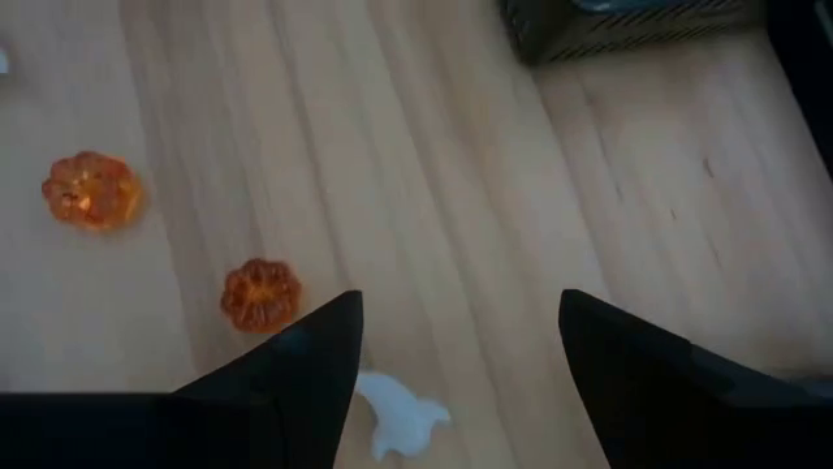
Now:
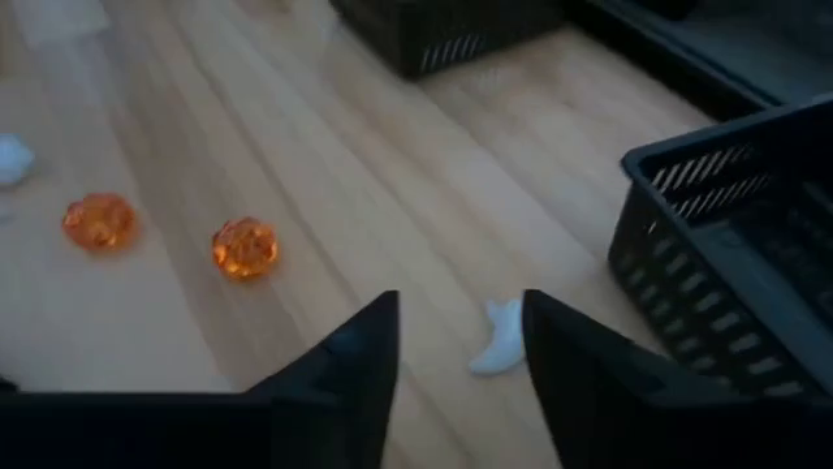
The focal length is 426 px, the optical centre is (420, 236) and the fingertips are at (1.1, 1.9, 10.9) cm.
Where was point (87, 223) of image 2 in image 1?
[77, 196]
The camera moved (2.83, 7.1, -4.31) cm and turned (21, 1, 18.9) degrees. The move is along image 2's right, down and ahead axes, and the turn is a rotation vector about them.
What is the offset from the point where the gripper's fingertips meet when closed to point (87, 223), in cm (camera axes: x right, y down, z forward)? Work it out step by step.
Match in image 1: (77, 196)
Lens distortion: small
With the camera's turn undone = (77, 196) rotated by (-21, -1, -18.9) degrees = (67, 483)
Disparity in y = 483 - 223 = 260 px
Pixels from centre = 483 - 236 = 247 px
Depth = (focal length * move down - pixels from centre * move ahead) / disparity = (426 * 7.1 - 247 * (-4.31)) / 260 = (3024.6 - (-1064.57)) / 260 = 4089.17 / 260 = 15.7 cm
Right of the camera: about -12.5 cm
Down from the camera: about -0.5 cm
From the fingertips = (right, down, depth) - fingertips = (-12.5, -0.5, 15.7) - (1.1, 1.9, 10.9) = (-13.6, -2.4, 4.8) cm
If I closed now, would that point be between the fingertips? no
